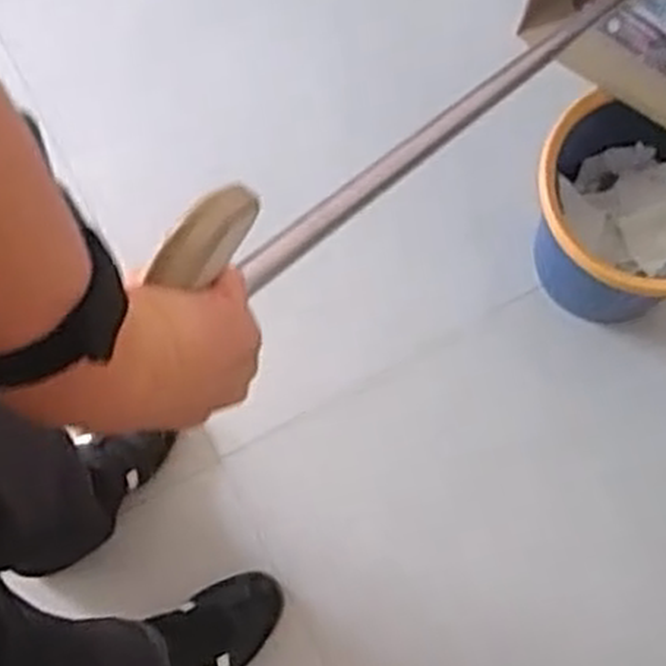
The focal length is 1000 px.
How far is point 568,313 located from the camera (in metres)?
1.40

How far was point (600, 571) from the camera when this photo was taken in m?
1.32

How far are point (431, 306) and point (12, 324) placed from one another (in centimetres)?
113.6

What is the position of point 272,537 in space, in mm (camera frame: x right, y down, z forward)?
(-82, 280, 1364)

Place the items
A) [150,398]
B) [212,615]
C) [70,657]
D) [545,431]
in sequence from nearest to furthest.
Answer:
[150,398] < [70,657] < [212,615] < [545,431]

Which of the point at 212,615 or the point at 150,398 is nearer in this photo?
the point at 150,398

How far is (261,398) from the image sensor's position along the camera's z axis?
1.39m

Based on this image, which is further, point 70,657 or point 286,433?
point 286,433

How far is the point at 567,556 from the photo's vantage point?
1.34m

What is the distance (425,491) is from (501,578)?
15.4 cm

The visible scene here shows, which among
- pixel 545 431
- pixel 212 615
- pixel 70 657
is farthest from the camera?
pixel 545 431

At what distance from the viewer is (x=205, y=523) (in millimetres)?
1361

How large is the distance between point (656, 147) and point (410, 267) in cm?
36.8

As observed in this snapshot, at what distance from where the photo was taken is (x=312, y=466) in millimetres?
1392

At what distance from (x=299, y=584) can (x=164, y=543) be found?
0.19 metres

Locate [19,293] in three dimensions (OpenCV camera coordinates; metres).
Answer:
(-0.097, -0.012, 0.311)

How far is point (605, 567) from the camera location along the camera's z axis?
1.32m

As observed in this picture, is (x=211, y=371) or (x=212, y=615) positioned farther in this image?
(x=212, y=615)

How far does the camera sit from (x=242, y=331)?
0.43m

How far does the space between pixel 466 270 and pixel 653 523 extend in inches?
16.85

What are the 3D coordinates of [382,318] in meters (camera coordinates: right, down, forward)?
(0.071, -0.020, 1.430)

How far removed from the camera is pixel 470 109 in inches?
26.84

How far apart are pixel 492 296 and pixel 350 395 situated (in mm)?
245
